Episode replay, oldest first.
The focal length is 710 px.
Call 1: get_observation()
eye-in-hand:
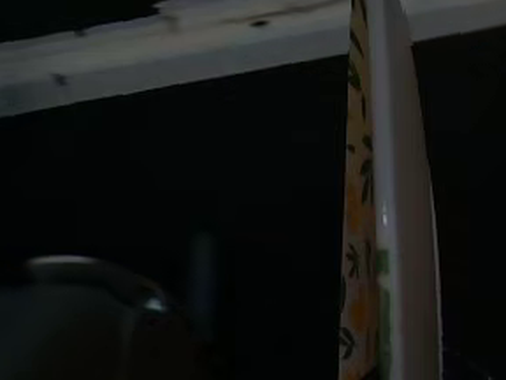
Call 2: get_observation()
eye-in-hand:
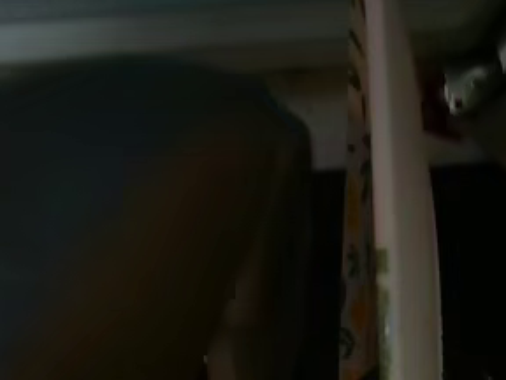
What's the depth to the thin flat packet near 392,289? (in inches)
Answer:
2.9
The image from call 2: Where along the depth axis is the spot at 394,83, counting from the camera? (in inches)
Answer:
3.6
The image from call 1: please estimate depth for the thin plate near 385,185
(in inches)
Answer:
3.1
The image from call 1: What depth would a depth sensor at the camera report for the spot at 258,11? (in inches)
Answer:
24.6
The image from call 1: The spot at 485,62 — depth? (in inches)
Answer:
23.1
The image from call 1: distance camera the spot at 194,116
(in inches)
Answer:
24.2
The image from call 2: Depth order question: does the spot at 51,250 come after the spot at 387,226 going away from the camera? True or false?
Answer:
True.
